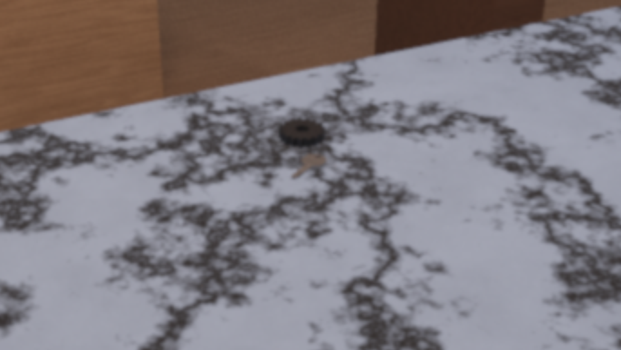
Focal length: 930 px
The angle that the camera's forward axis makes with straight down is 59°.
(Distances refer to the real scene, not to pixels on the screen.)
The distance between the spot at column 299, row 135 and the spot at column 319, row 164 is 1.8 inches.
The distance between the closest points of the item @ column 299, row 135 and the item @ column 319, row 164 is 0.6 inches.
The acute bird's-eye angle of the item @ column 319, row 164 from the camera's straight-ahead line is 33°.
